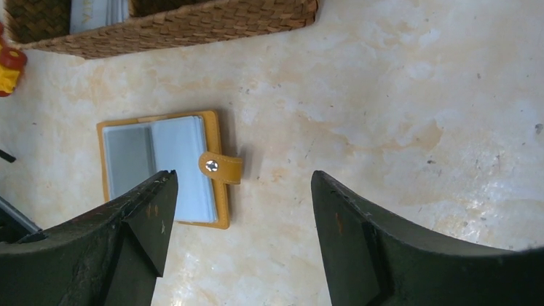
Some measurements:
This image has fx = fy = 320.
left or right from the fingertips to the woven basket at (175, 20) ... left
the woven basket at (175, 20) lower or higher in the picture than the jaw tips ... higher
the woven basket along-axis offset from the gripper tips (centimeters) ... 10.9
